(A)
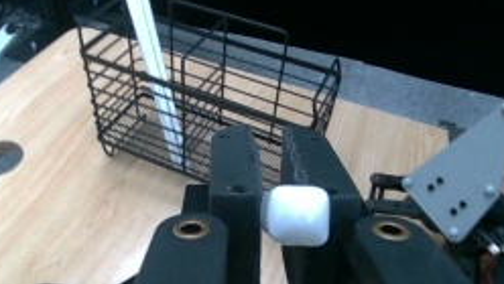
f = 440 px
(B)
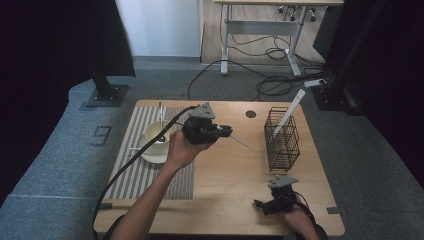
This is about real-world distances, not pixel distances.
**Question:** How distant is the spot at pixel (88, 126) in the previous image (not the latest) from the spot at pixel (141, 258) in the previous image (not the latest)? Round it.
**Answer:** 18 centimeters

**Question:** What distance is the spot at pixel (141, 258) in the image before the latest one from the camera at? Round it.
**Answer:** 37 centimeters

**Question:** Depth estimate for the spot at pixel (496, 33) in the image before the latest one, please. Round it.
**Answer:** 119 centimeters

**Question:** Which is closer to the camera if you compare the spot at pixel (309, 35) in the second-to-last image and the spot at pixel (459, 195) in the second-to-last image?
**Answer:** the spot at pixel (459, 195) in the second-to-last image

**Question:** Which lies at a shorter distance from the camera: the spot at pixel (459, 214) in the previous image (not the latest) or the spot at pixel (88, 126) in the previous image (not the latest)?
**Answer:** the spot at pixel (459, 214) in the previous image (not the latest)

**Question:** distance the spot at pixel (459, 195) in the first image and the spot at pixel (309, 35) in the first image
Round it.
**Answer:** 117 centimeters

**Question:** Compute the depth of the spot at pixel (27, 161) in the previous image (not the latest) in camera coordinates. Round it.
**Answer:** 44 centimeters

